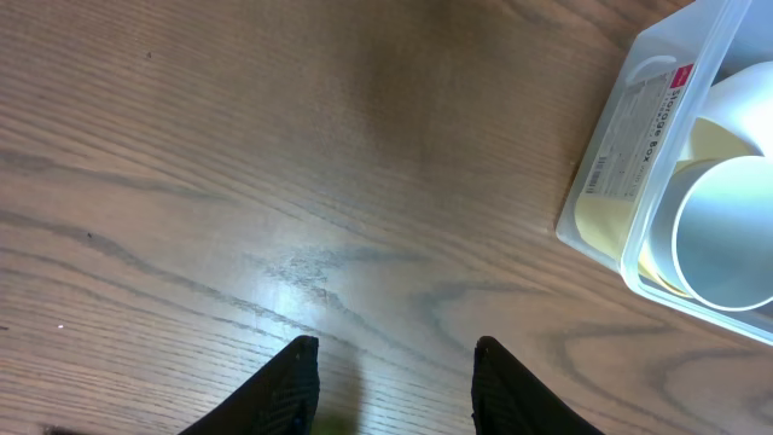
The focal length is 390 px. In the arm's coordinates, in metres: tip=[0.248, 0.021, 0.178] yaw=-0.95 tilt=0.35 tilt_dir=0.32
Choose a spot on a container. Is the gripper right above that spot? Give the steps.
Container: pixel (713, 40)
Where the gripper would land: (358, 235)
Offset right in the image ~ 0.170 m
Offset up in the image ~ 0.113 m
Image right, in the arm's axes = (cos(yaw), sin(yaw)) = (cos(-0.95), sin(-0.95)) = (0.582, -0.813)
Image up, in the arm's axes = (-sin(yaw), cos(yaw)) = (0.813, 0.582)
Move = offset right * image right + offset up * image up = 0.170 * (0.582, -0.813) + 0.113 * (0.813, 0.582) = (0.191, -0.072) m
Target = tip + move = (0.248, 0.021) + (0.191, -0.072) = (0.439, -0.051) m
Length of the move = sqrt(0.191**2 + (-0.072)**2) = 0.204 m
Lined up (within 0.02 m)? 0.204 >= 0.02, so no
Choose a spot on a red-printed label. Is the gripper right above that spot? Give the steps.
Red-printed label: pixel (683, 73)
Where the gripper would land: (358, 235)
Offset right in the image ~ 0.168 m
Offset up in the image ~ 0.100 m
Image right, in the arm's axes = (cos(yaw), sin(yaw)) = (cos(-0.95), sin(-0.95)) = (0.582, -0.813)
Image up, in the arm's axes = (-sin(yaw), cos(yaw)) = (0.813, 0.582)
Move = offset right * image right + offset up * image up = 0.168 * (0.582, -0.813) + 0.100 * (0.813, 0.582) = (0.179, -0.078) m
Target = tip + move = (0.248, 0.021) + (0.179, -0.078) = (0.427, -0.057) m
Length of the move = sqrt(0.179**2 + (-0.078)**2) = 0.195 m
Lined up (within 0.02 m)? 0.195 >= 0.02, so no
